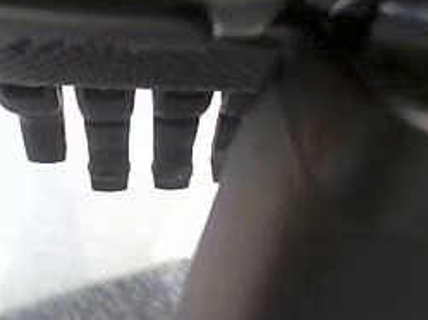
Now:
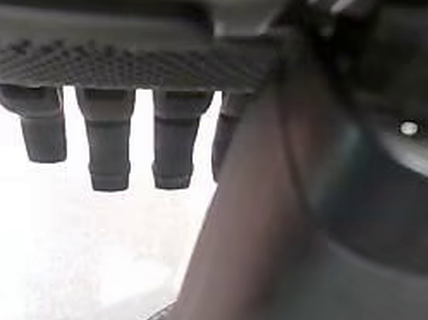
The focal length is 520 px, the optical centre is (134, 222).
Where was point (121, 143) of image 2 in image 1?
on the gripper
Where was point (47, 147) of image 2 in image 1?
on the gripper
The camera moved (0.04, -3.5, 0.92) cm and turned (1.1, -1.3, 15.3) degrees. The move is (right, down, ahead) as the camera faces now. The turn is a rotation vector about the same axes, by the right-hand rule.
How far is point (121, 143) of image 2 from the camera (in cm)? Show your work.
Match in image 1: it moves with the camera, so can't triangulate
Estimated depth ≈ 18.5 cm
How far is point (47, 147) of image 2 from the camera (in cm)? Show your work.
Match in image 1: it moves with the camera, so can't triangulate
Estimated depth ≈ 18.9 cm
